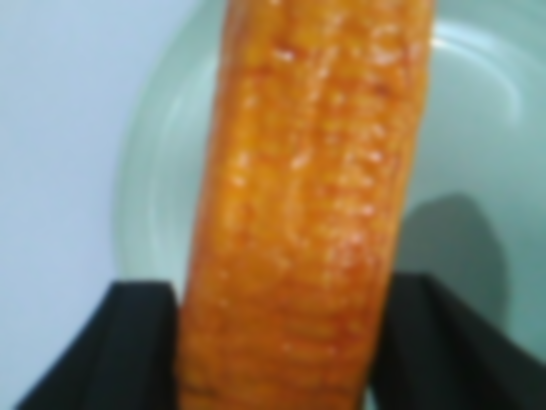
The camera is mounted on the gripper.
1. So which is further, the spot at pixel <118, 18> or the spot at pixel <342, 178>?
spot at pixel <118, 18>
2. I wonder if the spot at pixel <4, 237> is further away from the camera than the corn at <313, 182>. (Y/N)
Y
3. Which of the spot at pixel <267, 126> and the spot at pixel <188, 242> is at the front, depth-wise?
spot at pixel <267, 126>
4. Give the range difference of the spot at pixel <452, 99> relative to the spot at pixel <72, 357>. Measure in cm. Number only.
10.8
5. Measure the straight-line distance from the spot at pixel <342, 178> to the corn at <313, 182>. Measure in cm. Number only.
0.5
